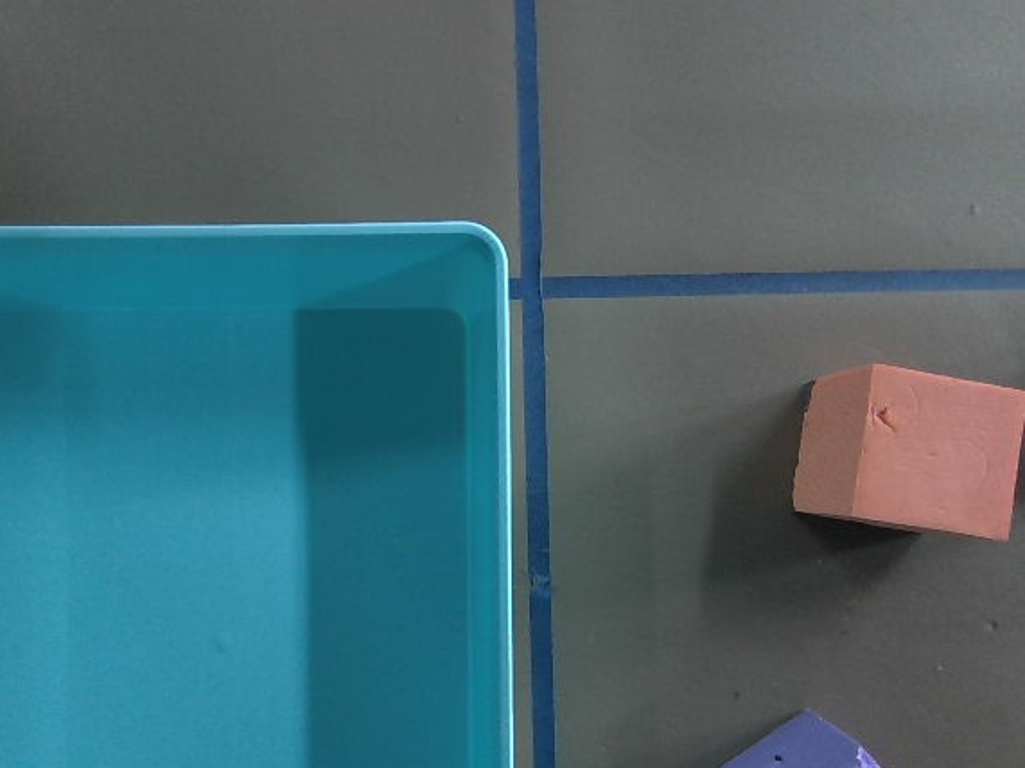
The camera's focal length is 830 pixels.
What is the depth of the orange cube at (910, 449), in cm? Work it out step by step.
Actual size ~ 6.2 cm
Endpoints: (898, 528), (923, 372)
Size in the image = sqrt((923 - 898)**2 + (528 - 372)**2) = 158 px
Distance from the camera = focal length * actual size / size in the image = 830 * 6.2 / 158 = 32.6 cm
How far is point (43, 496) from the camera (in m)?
0.371
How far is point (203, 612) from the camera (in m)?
0.371
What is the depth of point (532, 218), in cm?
38.2
